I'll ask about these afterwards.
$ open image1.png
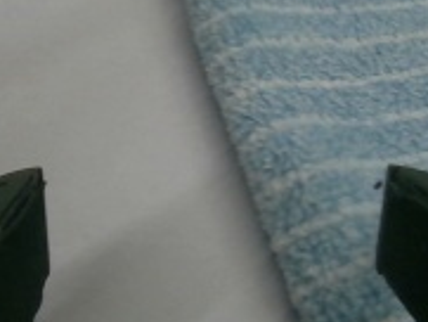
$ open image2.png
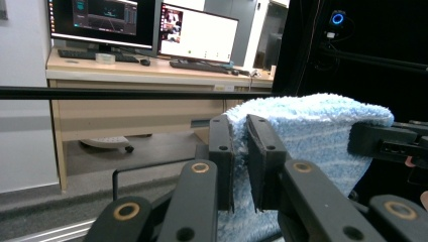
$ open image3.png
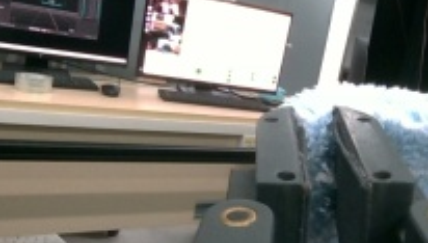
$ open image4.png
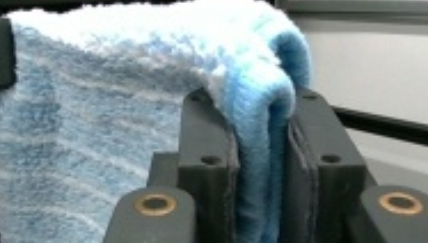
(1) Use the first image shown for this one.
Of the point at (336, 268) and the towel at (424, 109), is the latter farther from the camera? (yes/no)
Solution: yes
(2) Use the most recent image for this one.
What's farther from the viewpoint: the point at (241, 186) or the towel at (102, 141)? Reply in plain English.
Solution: The towel at (102, 141) sits farther back.
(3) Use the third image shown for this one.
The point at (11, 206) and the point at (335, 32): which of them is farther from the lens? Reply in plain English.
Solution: I think the point at (335, 32).
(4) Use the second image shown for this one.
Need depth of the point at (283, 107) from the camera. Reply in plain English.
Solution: 5 inches or so.
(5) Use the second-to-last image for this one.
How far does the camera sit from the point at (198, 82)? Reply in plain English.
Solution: About 74 inches from the camera.
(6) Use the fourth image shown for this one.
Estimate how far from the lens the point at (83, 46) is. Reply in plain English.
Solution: It's about 6 inches away.
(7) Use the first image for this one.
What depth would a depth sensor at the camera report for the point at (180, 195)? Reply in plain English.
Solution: Estimated at 6 inches.
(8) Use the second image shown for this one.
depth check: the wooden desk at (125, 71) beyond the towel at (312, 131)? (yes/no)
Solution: yes
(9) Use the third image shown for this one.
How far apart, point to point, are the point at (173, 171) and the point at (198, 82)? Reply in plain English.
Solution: Around 18 inches, point to point.
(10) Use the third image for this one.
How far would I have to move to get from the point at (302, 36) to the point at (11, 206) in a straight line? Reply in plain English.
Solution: Somewhere around 173 inches.
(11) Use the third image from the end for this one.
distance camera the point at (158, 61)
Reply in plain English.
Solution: 64 inches or so.
